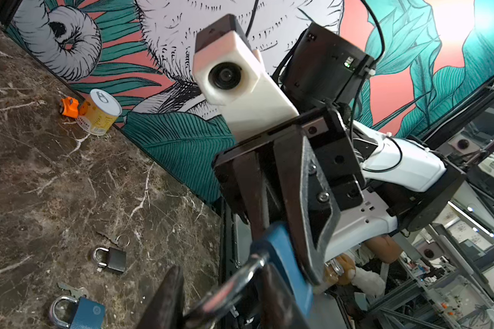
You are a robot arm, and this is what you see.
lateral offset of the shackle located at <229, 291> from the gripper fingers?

right 4 mm

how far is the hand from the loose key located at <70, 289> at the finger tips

328 mm

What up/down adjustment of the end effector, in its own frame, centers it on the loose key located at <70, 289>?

down 228 mm

